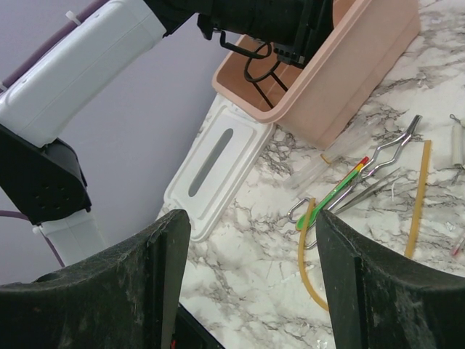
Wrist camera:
From the camera's view, which side of the gripper, right or left, is the same side the amber tube at 421,189 is on?
Answer:
Right.
If I draw an arrow from the amber tube at 421,189 to the gripper, does it point left or right?
Answer:
Left.
